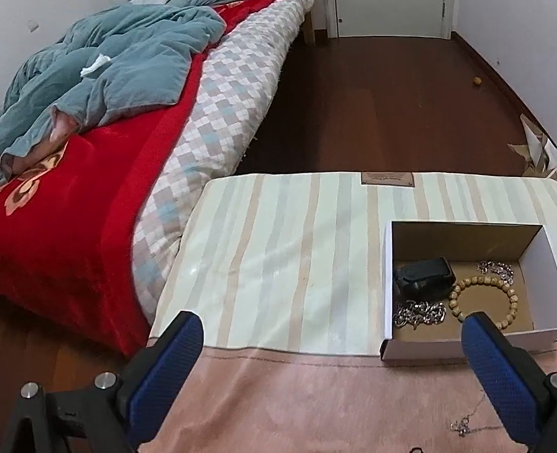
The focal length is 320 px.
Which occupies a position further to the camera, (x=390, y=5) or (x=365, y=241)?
(x=390, y=5)

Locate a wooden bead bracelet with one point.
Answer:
[484, 299]

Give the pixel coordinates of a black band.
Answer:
[423, 277]

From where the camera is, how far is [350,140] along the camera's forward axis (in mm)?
1176

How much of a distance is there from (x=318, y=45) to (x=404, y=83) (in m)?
0.805

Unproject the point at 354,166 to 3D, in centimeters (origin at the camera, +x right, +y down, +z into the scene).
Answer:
(26.5, -21.3, 107.8)

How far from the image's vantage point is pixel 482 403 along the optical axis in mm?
214

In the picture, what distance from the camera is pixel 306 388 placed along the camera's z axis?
268 millimetres

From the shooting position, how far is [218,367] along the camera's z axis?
0.296m

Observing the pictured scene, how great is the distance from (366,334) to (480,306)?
0.127 m

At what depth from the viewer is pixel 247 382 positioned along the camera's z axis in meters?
0.280

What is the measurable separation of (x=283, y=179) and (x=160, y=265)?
20.8 centimetres

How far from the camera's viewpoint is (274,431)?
0.247 meters

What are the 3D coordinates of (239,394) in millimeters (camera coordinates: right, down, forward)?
(-43, 161, 273)

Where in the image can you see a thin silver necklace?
[464, 425]

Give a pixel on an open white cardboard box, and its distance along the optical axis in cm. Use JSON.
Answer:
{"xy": [543, 286], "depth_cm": 23.1}

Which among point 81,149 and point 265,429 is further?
point 81,149

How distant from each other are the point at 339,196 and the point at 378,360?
217mm

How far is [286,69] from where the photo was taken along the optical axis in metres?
1.700

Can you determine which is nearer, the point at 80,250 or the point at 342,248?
the point at 342,248

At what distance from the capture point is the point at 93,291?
42.2cm

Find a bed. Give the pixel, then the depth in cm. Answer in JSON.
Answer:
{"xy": [72, 192], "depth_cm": 44.5}
